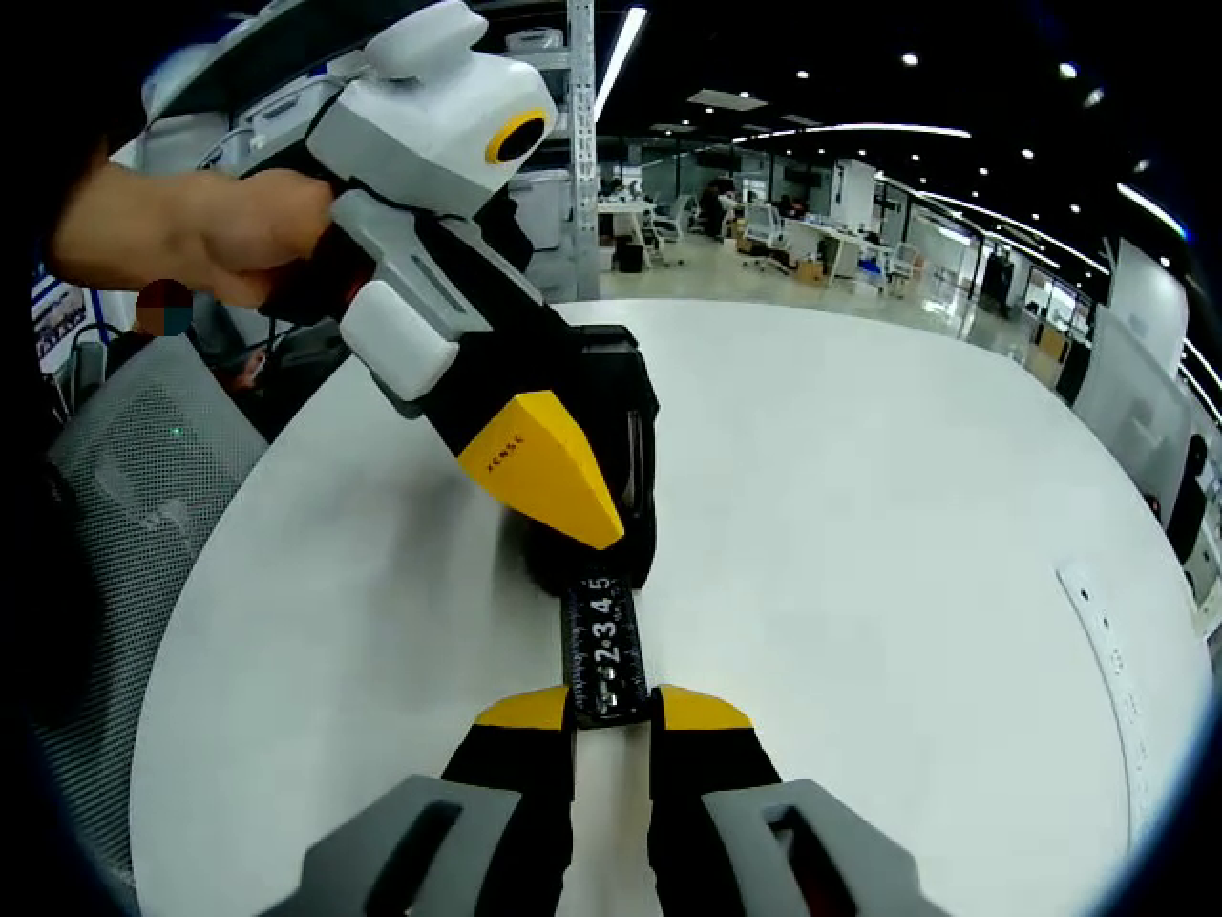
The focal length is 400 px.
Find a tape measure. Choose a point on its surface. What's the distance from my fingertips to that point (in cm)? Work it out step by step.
Where the fingertips would meet: pixel (627, 672), depth ~ 12.5 cm
Tape measure: pixel (604, 667), depth ~ 11.5 cm
Forward = object depth - fingertip depth = 11.5 - 12.5 = -1.0 cm
Right of the fingertips ~ -0.7 cm
Down from the fingertips ~ -0.7 cm
Straight-line distance = sqrt(forward**2 + right**2 + down**2) = sqrt((-1.0)**2 + (-0.7)**2 + (-0.7)**2) = 1.4 cm
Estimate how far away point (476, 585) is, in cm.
16.0
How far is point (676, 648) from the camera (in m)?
0.139
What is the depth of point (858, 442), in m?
0.237
